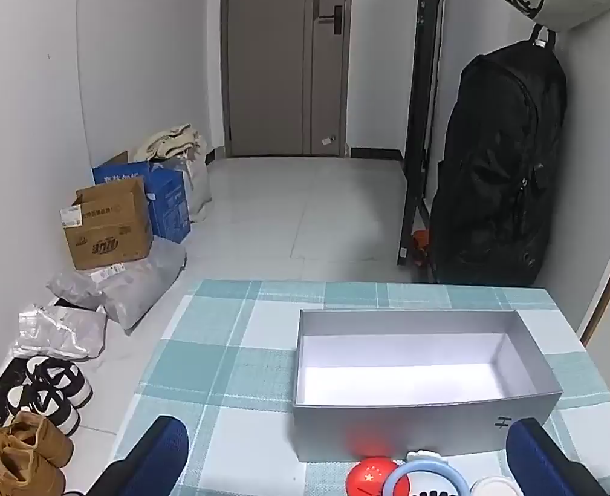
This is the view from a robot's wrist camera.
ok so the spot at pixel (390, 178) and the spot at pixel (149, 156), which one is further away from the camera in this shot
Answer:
Depth comparison of the spot at pixel (390, 178) and the spot at pixel (149, 156): the farther is the spot at pixel (390, 178).
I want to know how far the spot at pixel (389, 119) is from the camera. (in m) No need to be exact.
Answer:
The depth at the spot at pixel (389, 119) is 2.4 m.
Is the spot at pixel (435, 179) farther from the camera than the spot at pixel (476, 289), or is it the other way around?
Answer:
As for the spot at pixel (435, 179) and the spot at pixel (476, 289), the farther away is the spot at pixel (435, 179).
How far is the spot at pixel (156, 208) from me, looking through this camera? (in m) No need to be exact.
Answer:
The depth of the spot at pixel (156, 208) is 1.3 m.
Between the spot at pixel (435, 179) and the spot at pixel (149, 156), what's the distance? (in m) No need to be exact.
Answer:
The vector from the spot at pixel (435, 179) to the spot at pixel (149, 156) has a length of 1.1 m.
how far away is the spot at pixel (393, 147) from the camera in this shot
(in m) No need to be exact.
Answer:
The picture puts the spot at pixel (393, 147) at a depth of 2.5 m.
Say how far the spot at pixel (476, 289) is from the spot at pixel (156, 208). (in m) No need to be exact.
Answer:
A straight line from the spot at pixel (476, 289) to the spot at pixel (156, 208) would be 1.1 m long.
